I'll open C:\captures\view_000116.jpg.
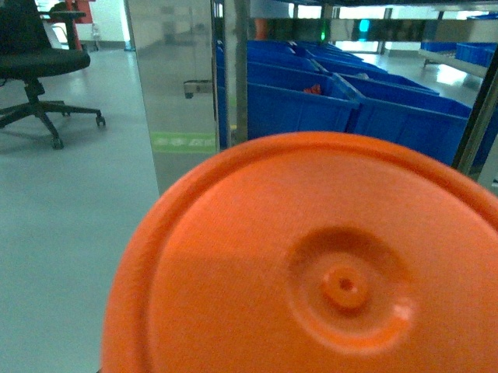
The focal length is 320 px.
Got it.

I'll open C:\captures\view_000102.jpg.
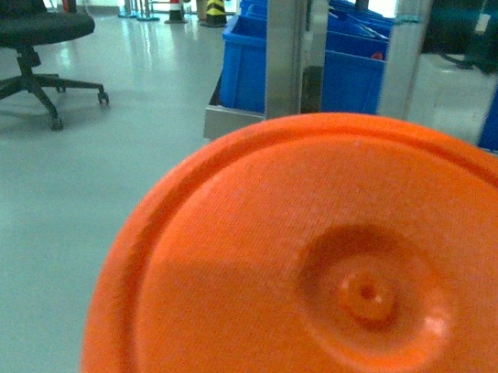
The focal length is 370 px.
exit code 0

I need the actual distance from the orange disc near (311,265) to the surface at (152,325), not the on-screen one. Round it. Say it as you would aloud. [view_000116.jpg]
four centimetres
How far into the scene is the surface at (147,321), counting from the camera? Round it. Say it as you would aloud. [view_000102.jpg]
seven centimetres
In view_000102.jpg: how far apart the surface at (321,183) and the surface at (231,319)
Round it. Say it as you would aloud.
three centimetres
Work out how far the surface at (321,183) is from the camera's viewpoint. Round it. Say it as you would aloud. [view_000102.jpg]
eight centimetres
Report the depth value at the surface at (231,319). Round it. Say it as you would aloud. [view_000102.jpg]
seven centimetres
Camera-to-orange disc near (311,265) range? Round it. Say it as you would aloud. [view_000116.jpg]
eight centimetres
